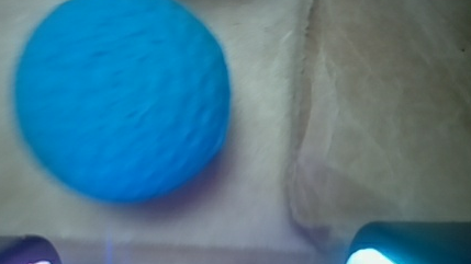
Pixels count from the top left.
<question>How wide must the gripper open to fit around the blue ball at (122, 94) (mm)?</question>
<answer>38 mm</answer>
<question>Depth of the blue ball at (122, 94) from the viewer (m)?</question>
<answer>0.061 m</answer>
